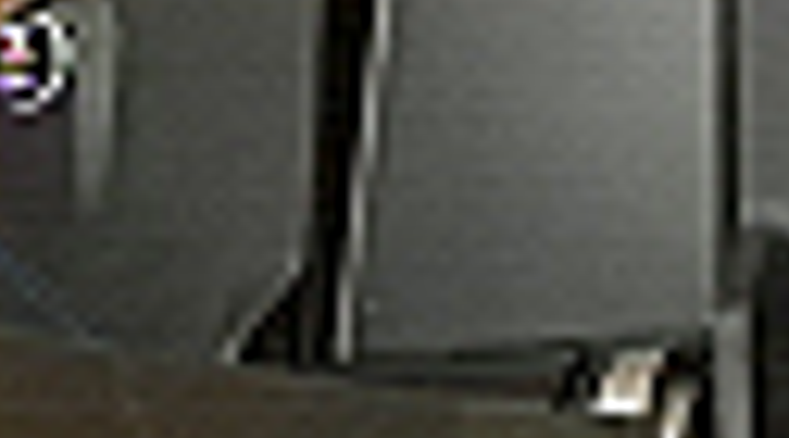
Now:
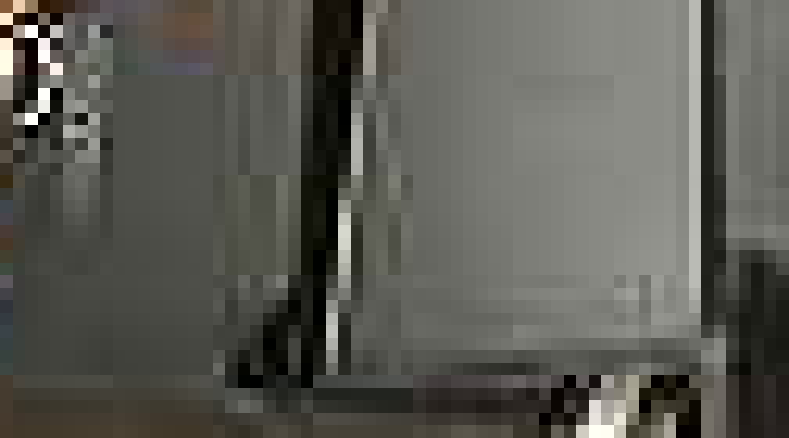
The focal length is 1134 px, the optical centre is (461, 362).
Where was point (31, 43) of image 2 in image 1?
[44, 29]
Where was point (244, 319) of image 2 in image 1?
[256, 298]
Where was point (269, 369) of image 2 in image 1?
[282, 348]
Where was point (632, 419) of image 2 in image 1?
[646, 397]
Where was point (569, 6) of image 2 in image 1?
out of view
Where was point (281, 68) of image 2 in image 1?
[294, 48]
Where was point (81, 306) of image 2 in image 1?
[95, 287]
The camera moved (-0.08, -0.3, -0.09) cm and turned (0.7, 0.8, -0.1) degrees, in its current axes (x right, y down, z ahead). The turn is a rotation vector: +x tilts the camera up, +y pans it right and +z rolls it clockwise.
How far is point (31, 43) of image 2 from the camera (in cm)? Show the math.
Same point in image 1: (44, 29)
Lens distortion: small
Without the rotation = (44, 29) rotated by (-0.7, -0.8, 0.1) degrees = (28, 42)
Disparity in x = 28 − 31 = -3 px, too small to triangulate
Depth by eye ≈ 57.6 cm
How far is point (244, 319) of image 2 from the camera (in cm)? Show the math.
Same point in image 1: (256, 298)
Lens distortion: small
Without the rotation = (256, 298) rotated by (-0.7, -0.8, 0.1) degrees = (240, 311)
Disparity in y = 311 − 319 = -8 px, too small to triangulate
Depth by eye ≈ 50.6 cm
